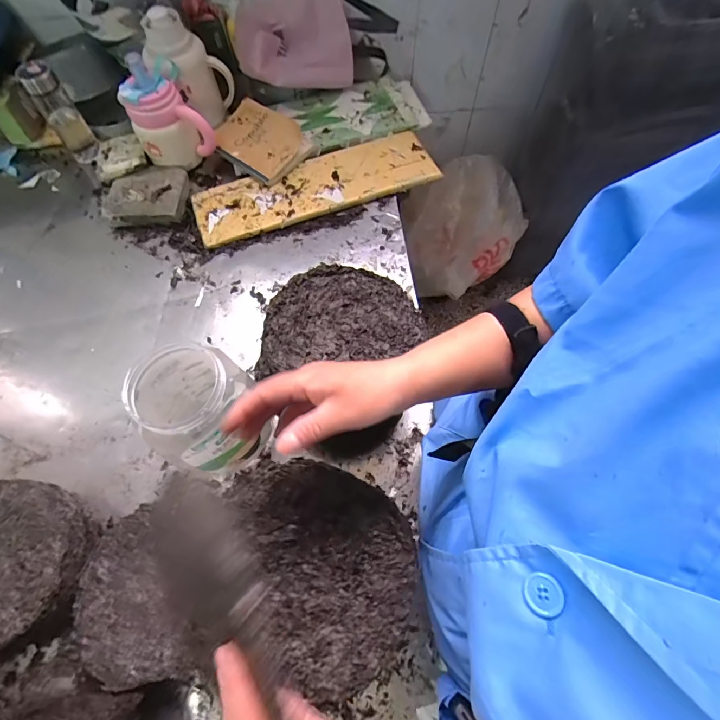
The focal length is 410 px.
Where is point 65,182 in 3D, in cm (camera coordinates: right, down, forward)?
(-63.3, -38.2, 89.0)

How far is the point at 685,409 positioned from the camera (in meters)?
0.183

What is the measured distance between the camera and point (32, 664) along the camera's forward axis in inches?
20.59

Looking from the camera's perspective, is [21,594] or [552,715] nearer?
[552,715]

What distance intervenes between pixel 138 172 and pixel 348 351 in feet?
2.189

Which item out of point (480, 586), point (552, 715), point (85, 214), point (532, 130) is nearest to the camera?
point (552, 715)

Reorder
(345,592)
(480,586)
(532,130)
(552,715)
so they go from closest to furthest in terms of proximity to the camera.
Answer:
(552,715) < (480,586) < (345,592) < (532,130)

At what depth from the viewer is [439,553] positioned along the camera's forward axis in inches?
14.41

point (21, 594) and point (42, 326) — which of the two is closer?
point (21, 594)

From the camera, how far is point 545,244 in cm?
132.9

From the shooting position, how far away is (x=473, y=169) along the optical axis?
112.8 cm

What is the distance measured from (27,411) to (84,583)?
1.032ft

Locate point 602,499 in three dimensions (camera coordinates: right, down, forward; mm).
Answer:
(120, 69, 204)

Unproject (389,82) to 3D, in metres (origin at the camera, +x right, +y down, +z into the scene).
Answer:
(0.066, -0.632, 0.941)

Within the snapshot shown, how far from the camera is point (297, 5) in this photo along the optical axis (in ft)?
2.730

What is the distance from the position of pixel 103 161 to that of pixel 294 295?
0.615 metres

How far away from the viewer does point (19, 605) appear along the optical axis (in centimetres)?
48.5

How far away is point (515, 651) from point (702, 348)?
173 millimetres

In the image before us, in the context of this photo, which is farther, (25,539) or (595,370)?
(25,539)

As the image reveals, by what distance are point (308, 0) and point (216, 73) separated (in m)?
0.234

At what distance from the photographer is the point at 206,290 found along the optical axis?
0.758m

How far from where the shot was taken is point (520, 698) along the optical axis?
8.02 inches

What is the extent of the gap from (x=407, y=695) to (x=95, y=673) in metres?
0.365
